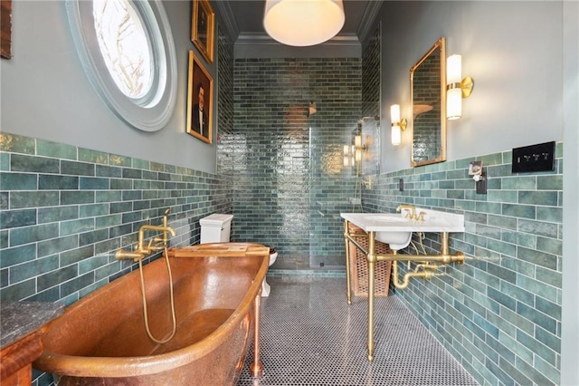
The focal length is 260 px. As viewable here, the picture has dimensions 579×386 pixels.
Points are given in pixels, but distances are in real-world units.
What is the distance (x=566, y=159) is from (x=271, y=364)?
180cm

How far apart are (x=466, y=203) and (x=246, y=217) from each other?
290cm

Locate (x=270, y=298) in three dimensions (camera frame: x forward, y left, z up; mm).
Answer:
(2652, 190, -1079)

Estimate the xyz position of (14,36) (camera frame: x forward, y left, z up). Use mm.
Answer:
(875, 930, 527)

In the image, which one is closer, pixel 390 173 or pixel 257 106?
pixel 390 173

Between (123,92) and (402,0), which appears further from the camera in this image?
(402,0)

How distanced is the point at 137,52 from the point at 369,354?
2.51 meters

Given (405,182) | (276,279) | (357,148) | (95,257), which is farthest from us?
(357,148)

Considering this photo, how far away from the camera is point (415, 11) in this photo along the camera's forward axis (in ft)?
7.47

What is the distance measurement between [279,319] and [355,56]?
371cm

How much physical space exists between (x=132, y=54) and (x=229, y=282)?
1.67 m

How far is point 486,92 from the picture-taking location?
1.45 m

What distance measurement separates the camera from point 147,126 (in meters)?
1.63

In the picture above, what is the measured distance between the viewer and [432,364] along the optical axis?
1636 mm

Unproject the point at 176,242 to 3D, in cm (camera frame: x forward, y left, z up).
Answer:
(204, 89, -39)

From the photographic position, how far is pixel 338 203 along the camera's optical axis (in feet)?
12.6

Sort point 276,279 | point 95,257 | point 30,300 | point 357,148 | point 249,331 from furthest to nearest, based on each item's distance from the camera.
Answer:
point 357,148
point 276,279
point 249,331
point 95,257
point 30,300

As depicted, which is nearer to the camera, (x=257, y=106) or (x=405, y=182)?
(x=405, y=182)

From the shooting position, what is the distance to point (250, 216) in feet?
12.8

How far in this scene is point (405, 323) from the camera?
213 cm

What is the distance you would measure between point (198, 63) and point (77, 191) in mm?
1797

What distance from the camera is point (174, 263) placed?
69.4 inches

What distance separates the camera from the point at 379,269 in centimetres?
269
